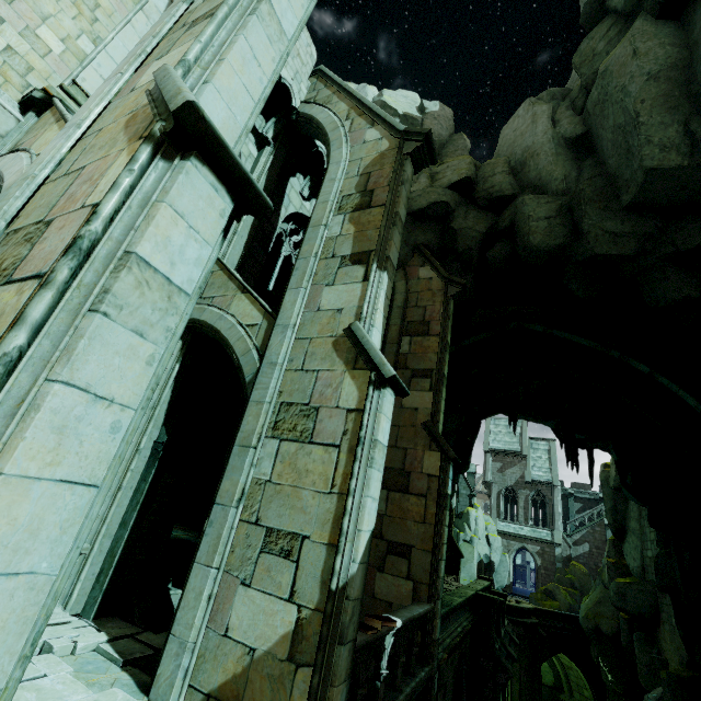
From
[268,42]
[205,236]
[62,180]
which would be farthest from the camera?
[268,42]

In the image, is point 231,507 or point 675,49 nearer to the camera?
point 231,507

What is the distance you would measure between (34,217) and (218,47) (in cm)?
232

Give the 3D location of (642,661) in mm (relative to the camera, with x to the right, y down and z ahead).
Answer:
(16917, 17996, 20312)

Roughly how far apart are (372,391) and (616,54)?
42.3 ft

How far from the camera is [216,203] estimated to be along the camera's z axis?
8.66 feet

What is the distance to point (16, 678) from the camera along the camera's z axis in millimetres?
1720

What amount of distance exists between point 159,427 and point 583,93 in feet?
59.5

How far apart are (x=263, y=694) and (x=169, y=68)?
6776 millimetres

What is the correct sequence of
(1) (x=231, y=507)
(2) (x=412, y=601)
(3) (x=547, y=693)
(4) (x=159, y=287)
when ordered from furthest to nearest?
(3) (x=547, y=693)
(2) (x=412, y=601)
(1) (x=231, y=507)
(4) (x=159, y=287)

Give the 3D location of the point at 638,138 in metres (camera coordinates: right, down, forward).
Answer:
(7.66, -5.65, 9.34)

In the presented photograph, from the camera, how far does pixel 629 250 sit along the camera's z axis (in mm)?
10602

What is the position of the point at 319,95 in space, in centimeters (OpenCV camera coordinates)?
(-106, -867, 1193)

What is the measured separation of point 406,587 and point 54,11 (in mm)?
15035

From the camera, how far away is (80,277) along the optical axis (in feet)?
6.43

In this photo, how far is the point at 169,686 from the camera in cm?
476

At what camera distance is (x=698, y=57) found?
8.67m

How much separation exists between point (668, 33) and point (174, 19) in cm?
1263

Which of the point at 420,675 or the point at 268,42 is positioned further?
the point at 420,675

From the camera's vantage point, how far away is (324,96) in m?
11.7

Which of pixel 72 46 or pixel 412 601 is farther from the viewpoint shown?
pixel 412 601

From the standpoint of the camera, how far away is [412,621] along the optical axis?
7.54 metres

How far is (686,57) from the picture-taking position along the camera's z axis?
898cm
